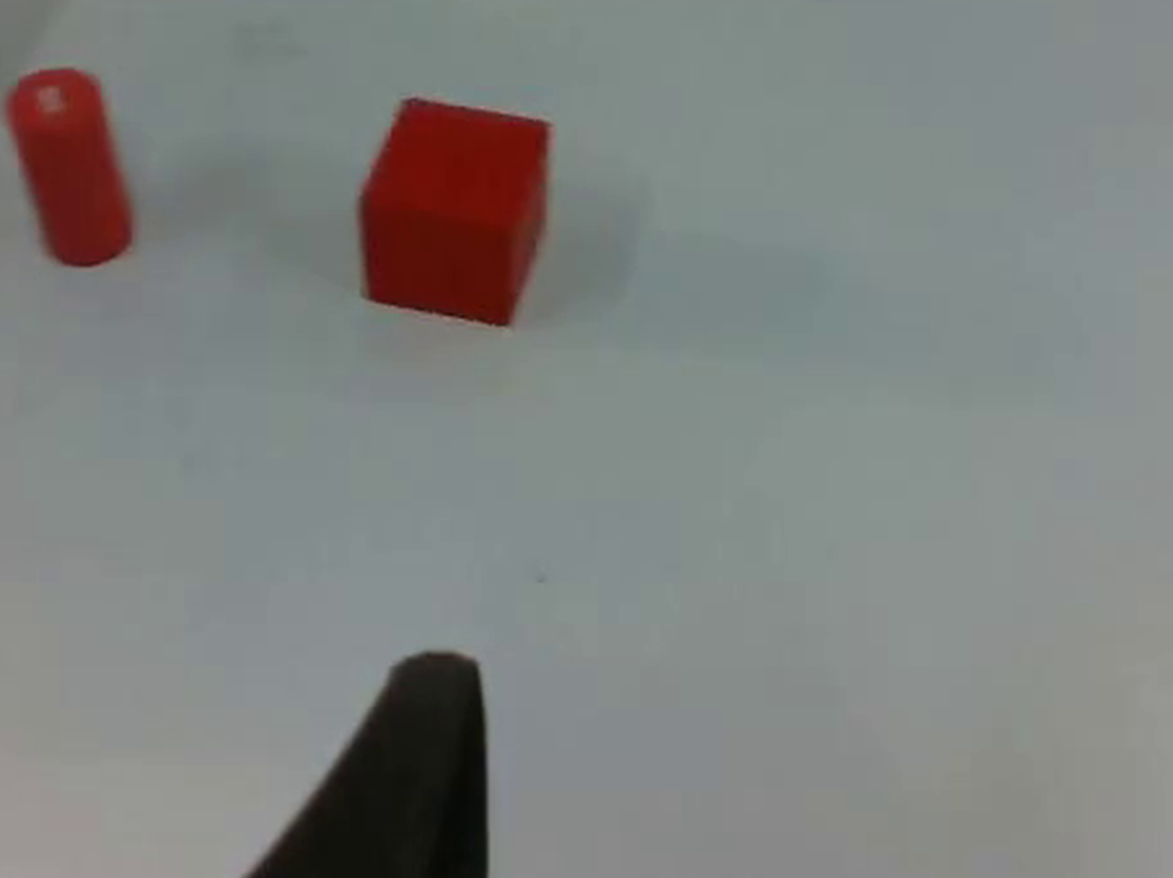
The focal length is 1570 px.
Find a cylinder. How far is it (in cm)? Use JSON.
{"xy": [68, 169], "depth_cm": 48.7}
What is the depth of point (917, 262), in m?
0.52
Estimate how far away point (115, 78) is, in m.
0.58
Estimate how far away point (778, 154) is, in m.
0.56
